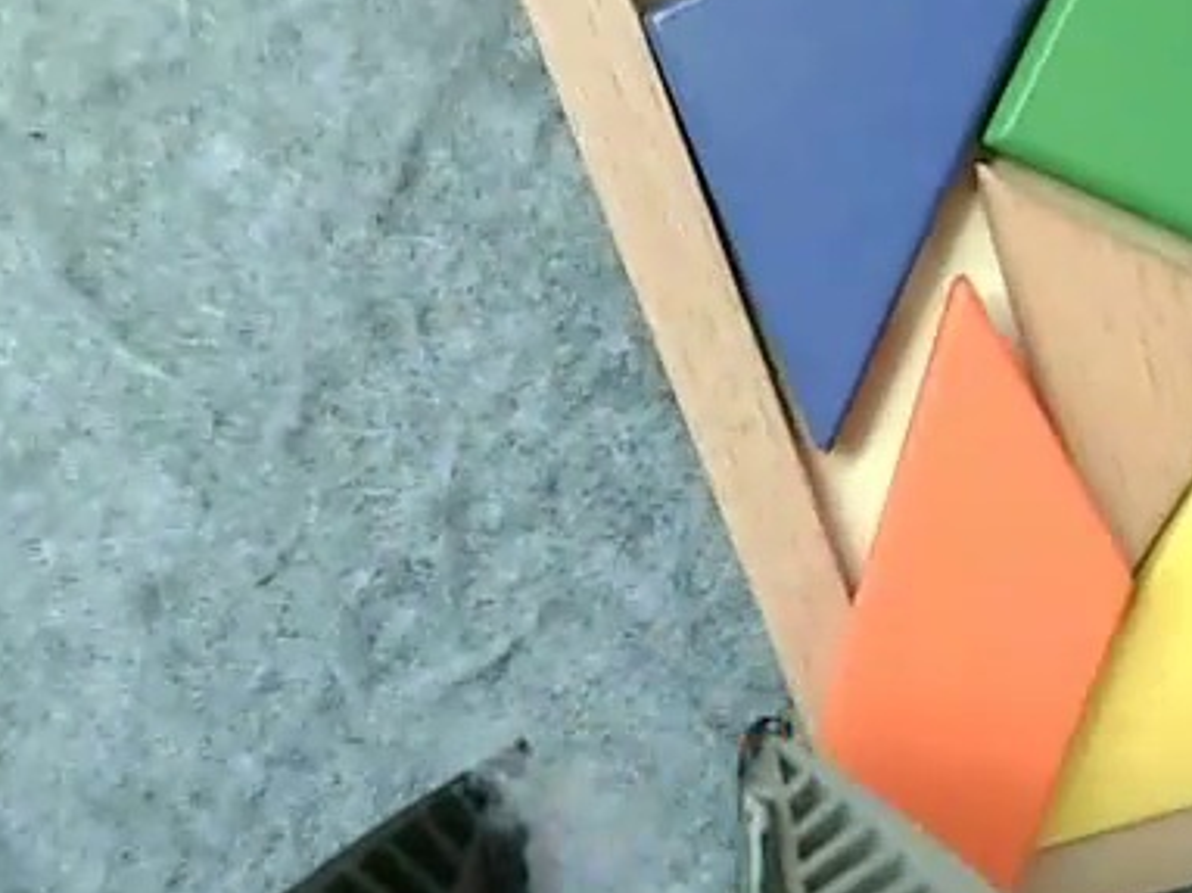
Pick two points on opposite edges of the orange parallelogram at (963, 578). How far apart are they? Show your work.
Actual size ≈ 2.7 cm
Endpoints: (871, 549), (1120, 628)
Apparent size = √((1120 - 871)² + (628 - 549)²) = 261 px
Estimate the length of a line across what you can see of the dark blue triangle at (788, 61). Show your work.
Actual size ≈ 3.4 cm
Endpoints: (655, 0), (971, 146)
Apparent size = √((971 - 655)² + (146 - 0)²) = 348 px
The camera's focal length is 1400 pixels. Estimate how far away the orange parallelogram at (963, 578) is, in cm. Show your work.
Depth = focal length · actual size / apparent size = 1400 · 2.7 / 261 = 14.5 cm
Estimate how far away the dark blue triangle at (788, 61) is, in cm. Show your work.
Depth = focal length · actual size / apparent size = 1400 · 3.4 / 348 = 13.7 cm
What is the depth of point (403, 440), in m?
0.16
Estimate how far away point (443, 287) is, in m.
0.16
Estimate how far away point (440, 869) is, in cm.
11.7
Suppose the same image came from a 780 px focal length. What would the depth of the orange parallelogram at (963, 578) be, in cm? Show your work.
Depth = focal length · actual size / apparent size = 780 · 2.7 / 261 = 8.1 cm
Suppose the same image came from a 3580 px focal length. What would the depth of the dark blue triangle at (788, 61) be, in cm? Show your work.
Depth = focal length · actual size / apparent size = 3580 · 3.4 / 348 = 35.0 cm
